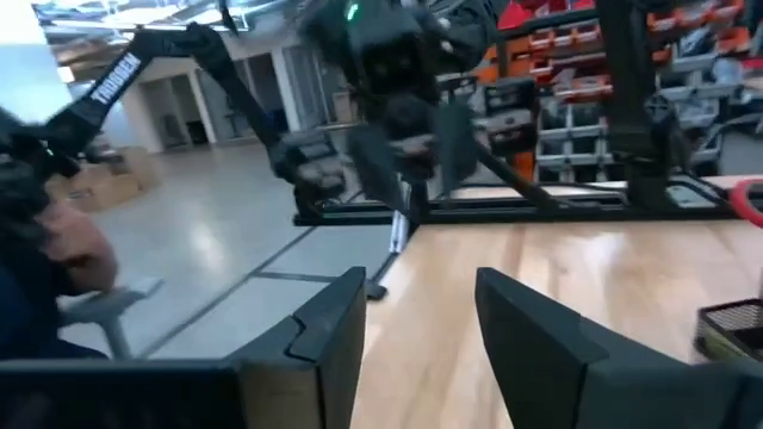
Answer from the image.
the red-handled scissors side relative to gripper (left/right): Right
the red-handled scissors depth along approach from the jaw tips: 7.4in
